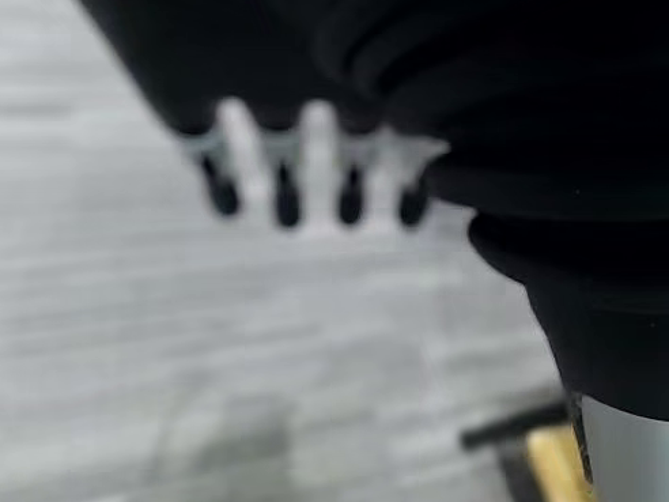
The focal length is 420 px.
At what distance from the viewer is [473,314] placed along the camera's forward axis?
0.58m

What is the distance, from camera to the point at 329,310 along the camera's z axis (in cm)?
54.5

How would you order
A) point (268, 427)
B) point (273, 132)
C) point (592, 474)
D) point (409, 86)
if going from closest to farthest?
point (409, 86) < point (273, 132) < point (592, 474) < point (268, 427)

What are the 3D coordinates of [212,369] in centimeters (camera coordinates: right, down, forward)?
(-14.0, 13.7, 48.0)

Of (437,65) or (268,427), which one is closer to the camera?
(437,65)

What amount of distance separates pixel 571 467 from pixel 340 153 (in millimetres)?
414

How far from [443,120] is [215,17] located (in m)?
0.05

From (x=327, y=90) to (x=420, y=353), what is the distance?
47.5 cm

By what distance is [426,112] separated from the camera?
0.10 meters

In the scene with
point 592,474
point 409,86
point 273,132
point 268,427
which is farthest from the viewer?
point 268,427

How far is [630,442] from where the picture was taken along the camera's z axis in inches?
5.42

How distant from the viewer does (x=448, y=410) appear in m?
0.51

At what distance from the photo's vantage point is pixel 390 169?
0.17 meters

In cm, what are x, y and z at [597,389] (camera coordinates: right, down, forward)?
(8.8, 4.6, 13.7)

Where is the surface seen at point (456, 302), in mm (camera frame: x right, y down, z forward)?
(170, 73, 587)

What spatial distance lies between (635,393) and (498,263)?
5.9 centimetres

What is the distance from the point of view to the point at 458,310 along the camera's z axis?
0.58 m

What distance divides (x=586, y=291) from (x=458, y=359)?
46.5 cm

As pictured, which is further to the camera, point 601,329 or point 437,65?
point 601,329

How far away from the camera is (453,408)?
0.51m

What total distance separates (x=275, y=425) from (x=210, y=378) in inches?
3.59

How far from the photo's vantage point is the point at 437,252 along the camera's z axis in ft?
2.05

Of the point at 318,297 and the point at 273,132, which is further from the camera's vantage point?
the point at 318,297
